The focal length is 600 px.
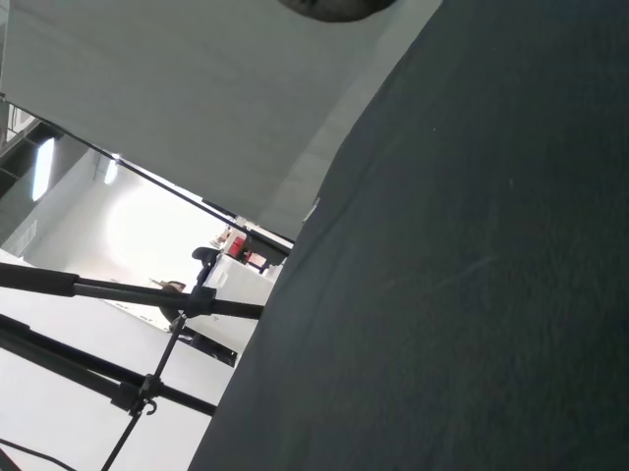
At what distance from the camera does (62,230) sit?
22.346 ft

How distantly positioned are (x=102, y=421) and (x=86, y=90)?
47.71 inches

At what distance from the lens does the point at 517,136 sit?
0.264 m

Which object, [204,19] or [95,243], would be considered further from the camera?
[95,243]

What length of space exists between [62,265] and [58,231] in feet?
1.293

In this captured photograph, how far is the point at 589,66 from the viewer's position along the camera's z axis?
23.4cm

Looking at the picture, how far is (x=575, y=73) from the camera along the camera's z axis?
24.3cm

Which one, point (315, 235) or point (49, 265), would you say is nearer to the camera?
point (315, 235)

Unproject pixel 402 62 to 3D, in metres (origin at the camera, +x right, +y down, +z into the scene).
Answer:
(0.111, -0.227, 0.784)

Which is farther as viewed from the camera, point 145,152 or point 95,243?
point 95,243

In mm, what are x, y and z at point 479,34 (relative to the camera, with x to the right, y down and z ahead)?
(119, -149, 445)

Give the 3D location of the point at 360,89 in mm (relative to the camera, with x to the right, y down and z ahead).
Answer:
(138, -474, 1935)

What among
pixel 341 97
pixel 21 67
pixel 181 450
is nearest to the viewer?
pixel 181 450

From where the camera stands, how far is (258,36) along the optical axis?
1.855m

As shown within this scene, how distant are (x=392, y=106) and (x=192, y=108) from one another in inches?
63.76

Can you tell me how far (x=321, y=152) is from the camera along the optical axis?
218.2cm

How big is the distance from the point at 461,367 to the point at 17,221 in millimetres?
6602

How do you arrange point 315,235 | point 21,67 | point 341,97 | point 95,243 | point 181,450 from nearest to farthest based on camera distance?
point 315,235, point 181,450, point 341,97, point 21,67, point 95,243

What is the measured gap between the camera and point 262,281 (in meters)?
2.656

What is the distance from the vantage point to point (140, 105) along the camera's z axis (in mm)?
2191

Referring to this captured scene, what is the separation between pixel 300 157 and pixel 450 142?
1891 millimetres

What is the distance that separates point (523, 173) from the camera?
9.34 inches

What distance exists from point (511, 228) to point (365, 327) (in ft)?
0.394
